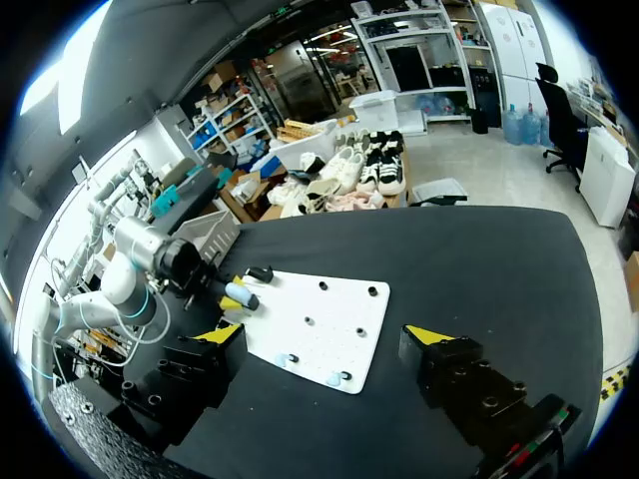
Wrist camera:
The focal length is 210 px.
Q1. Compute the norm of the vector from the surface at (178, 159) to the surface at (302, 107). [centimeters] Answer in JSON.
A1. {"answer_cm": 303.4}

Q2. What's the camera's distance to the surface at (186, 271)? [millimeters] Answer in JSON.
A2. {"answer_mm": 318}

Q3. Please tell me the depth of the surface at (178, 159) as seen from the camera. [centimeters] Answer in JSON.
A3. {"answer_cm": 368.4}

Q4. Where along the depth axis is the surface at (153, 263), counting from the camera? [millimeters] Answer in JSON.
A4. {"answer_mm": 306}

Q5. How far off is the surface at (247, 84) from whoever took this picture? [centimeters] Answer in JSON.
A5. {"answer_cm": 243.6}

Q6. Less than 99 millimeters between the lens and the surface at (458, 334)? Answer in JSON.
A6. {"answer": false}

